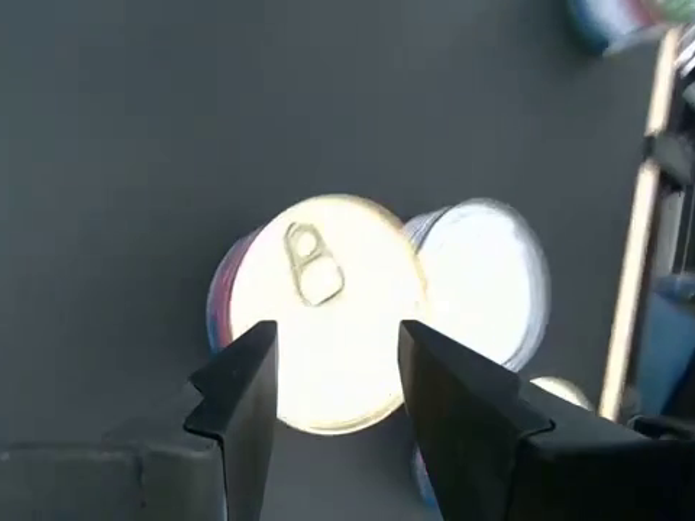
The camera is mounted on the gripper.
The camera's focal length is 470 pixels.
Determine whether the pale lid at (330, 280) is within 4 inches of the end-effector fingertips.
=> Yes
